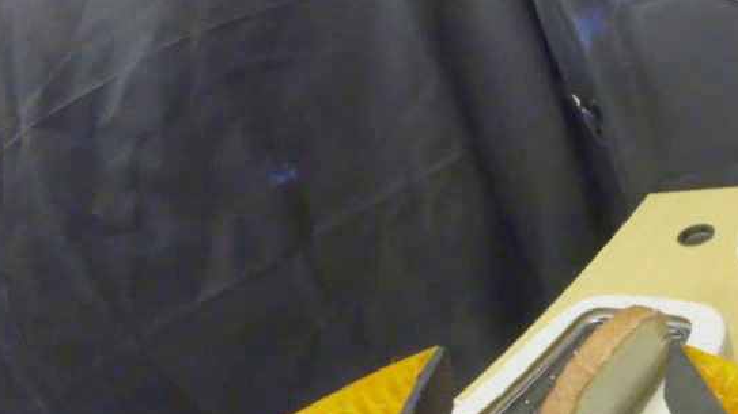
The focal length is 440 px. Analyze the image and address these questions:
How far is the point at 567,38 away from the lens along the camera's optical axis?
0.821 m

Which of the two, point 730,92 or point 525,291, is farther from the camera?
point 525,291

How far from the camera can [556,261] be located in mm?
874

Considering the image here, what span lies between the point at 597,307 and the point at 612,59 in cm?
72.1

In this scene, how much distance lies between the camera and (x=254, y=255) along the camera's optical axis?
676 millimetres

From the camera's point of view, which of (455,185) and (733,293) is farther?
(455,185)

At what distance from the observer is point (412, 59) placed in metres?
0.771

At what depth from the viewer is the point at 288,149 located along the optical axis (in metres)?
0.704

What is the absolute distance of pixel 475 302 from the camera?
816 millimetres

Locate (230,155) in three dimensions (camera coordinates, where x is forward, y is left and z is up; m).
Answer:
(0.668, 0.221, 0.082)

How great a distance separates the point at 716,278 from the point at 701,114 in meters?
0.459

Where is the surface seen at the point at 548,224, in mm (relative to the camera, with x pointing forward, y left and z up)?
(857, -363, -44)

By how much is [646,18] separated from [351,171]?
0.651m

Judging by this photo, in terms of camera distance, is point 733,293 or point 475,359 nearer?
point 733,293

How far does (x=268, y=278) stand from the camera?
68.2 cm

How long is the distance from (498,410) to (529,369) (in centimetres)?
4.1

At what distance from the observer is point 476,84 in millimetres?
821

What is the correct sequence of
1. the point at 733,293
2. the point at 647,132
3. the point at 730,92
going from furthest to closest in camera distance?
the point at 647,132 > the point at 730,92 > the point at 733,293

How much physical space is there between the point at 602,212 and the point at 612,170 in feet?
0.373

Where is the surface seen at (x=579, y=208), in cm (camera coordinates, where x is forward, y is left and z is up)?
(84.4, -43.0, -0.6)

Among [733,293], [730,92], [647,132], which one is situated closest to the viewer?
[733,293]

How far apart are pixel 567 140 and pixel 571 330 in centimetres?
67.4

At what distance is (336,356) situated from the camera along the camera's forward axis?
712 millimetres
